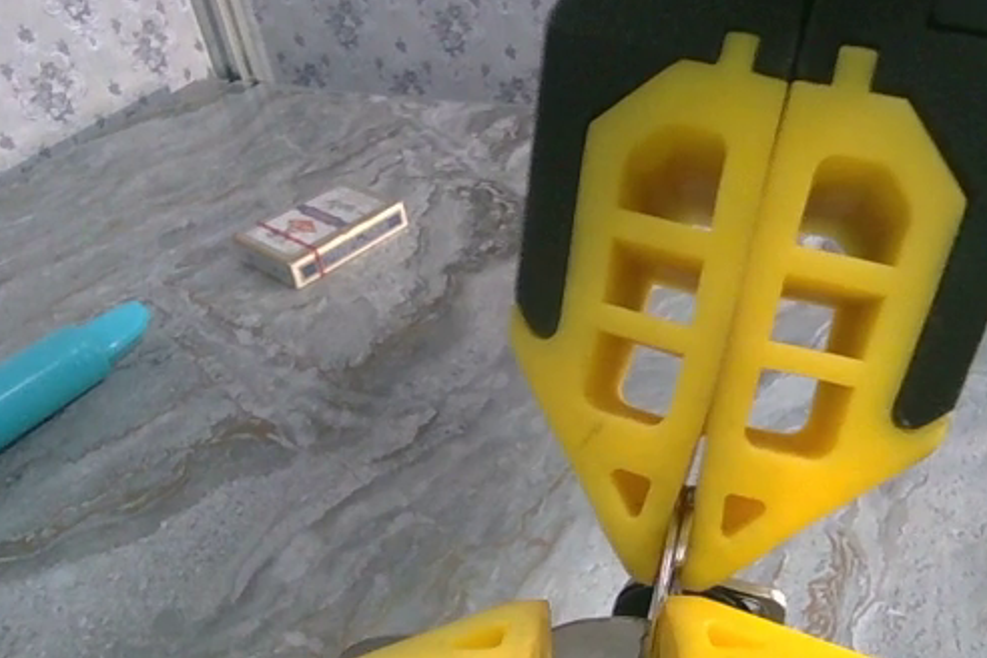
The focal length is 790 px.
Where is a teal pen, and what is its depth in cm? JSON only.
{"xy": [3, 404], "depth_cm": 35.6}
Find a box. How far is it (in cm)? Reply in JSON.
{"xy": [323, 233], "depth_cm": 47.3}
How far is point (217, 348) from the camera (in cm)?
42.1
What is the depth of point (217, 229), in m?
0.519
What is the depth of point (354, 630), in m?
0.287
